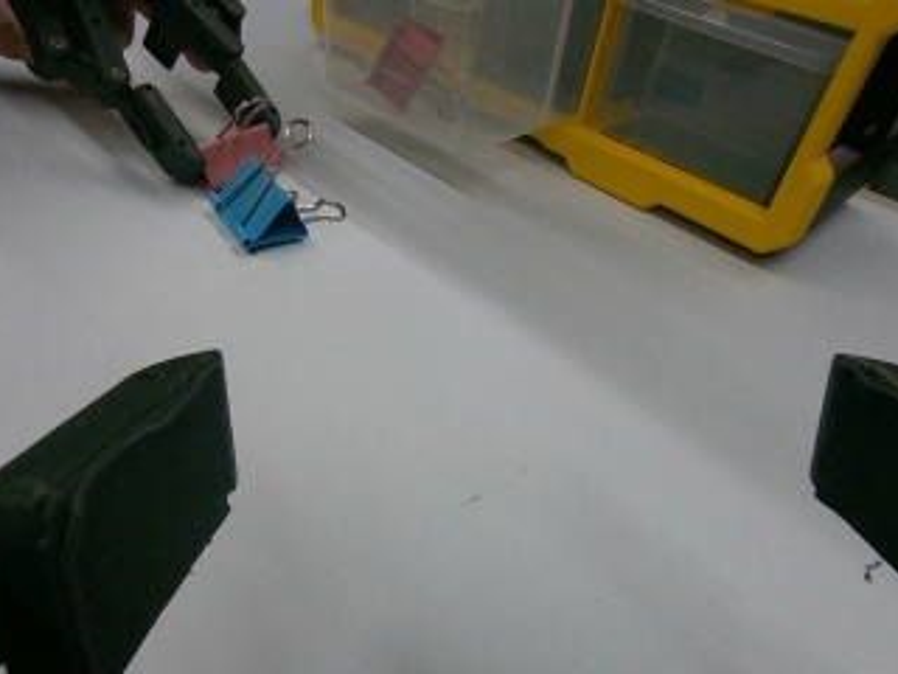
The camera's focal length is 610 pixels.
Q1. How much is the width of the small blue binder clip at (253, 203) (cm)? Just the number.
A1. 2.8

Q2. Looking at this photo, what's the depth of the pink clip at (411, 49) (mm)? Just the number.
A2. 295

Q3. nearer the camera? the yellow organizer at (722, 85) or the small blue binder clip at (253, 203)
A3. small blue binder clip

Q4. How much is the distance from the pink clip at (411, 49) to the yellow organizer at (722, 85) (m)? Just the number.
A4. 0.151

